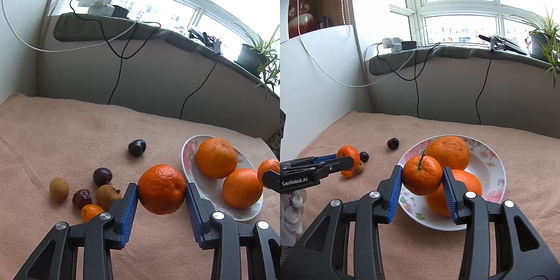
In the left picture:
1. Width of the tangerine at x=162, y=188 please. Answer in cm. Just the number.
3.7
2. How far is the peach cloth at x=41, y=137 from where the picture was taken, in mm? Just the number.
188
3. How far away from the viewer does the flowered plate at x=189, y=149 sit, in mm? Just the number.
257
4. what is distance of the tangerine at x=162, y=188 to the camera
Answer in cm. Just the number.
10.6
